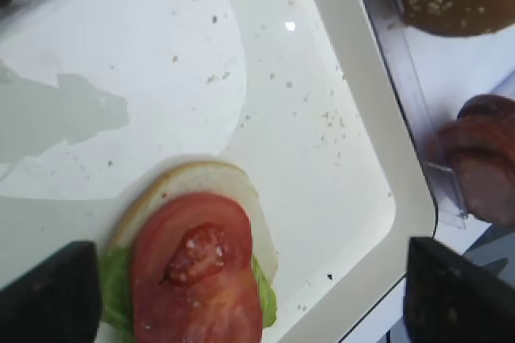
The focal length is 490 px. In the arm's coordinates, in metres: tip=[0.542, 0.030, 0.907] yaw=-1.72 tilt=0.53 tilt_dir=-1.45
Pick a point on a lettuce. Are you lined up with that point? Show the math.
Lettuce: pixel (114, 264)
Spot straight below the gripper: (122, 170)
Error right in the picture ≈ -0.011 m
Error up in the picture ≈ -0.036 m
Picture right, in the arm's axes = (cos(yaw), sin(yaw)) = (cos(-1.72), sin(-1.72)) = (-0.149, -0.989)
Picture up, in the arm's axes = (-sin(yaw), cos(yaw)) = (0.989, -0.149)
Move = error right * picture right + error up * picture up = -0.011 * (-0.149, -0.989) + (-0.036) * (0.989, -0.149) = (-0.034, 0.016) m
Target = tip + move = (0.542, 0.030) + (-0.034, 0.016) = (0.508, 0.046) m
Length of the move = sqrt((-0.034)^2 + 0.016^2) = 0.038 m
Lined up (within 0.02 m)? 0.038 >= 0.02, so no
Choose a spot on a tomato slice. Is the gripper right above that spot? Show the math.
Tomato slice: pixel (194, 288)
Spot straight below the gripper: (122, 170)
Error right in the picture ≈ 0.021 m
Error up in the picture ≈ -0.050 m
Picture right, in the arm's axes = (cos(yaw), sin(yaw)) = (cos(-1.72), sin(-1.72)) = (-0.149, -0.989)
Picture up, in the arm's axes = (-sin(yaw), cos(yaw)) = (0.989, -0.149)
Move = error right * picture right + error up * picture up = 0.021 * (-0.149, -0.989) + (-0.050) * (0.989, -0.149) = (-0.053, -0.013) m
Target = tip + move = (0.542, 0.030) + (-0.053, -0.013) = (0.489, 0.017) m
Length of the move = sqrt((-0.053)^2 + (-0.013)^2) = 0.055 m
Lined up (within 0.02 m)? 0.055 >= 0.02, so no
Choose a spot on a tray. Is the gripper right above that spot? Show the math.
Tray: pixel (159, 59)
Spot straight below the gripper: (122, 170)
Error right in the picture ≈ 0.019 m
Error up in the picture ≈ 0.048 m
Picture right, in the arm's axes = (cos(yaw), sin(yaw)) = (cos(-1.72), sin(-1.72)) = (-0.149, -0.989)
Picture up, in the arm's axes = (-sin(yaw), cos(yaw)) = (0.989, -0.149)
Move = error right * picture right + error up * picture up = 0.019 * (-0.149, -0.989) + 0.048 * (0.989, -0.149) = (0.045, -0.026) m
Target = tip + move = (0.542, 0.030) + (0.045, -0.026) = (0.587, 0.004) m
Length of the move = sqrt(0.045^2 + (-0.026)^2) = 0.052 m
Lined up (within 0.02 m)? 0.052 >= 0.02, so no
